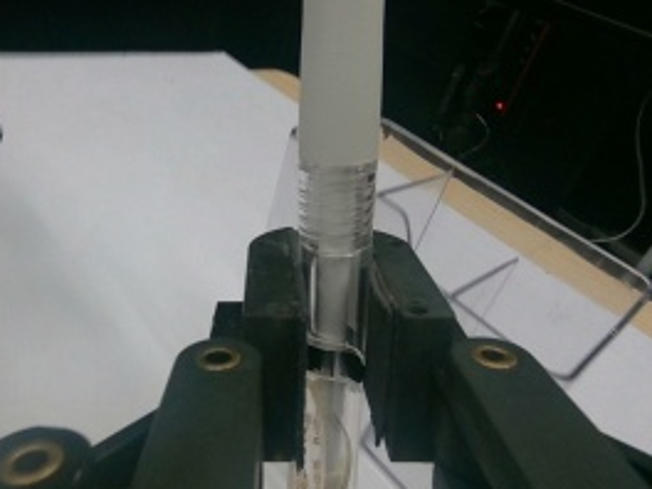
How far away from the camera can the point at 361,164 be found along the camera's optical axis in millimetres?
91

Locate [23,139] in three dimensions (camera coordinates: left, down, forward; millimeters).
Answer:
(199, -69, 335)

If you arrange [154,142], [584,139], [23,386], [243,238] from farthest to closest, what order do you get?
1. [584,139]
2. [154,142]
3. [243,238]
4. [23,386]

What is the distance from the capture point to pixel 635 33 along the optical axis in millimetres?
909

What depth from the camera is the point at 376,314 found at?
0.085 m

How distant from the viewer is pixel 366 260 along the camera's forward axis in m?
0.094

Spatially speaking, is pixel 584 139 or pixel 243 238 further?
pixel 584 139

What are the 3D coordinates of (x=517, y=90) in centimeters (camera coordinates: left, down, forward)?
(-62.1, -50.5, 181.2)

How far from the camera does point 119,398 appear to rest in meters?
0.206

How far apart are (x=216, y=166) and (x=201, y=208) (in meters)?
0.057

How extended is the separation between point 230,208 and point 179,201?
0.108 feet

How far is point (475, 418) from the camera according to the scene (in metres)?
0.063

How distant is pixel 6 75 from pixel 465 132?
1.632 meters

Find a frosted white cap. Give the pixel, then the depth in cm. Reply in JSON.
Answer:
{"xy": [344, 97], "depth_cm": 8.9}

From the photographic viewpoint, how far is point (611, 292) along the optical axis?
197mm

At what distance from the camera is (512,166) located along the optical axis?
1876mm

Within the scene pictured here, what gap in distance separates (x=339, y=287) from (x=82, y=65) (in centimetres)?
45.3

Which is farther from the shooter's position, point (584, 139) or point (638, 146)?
point (638, 146)
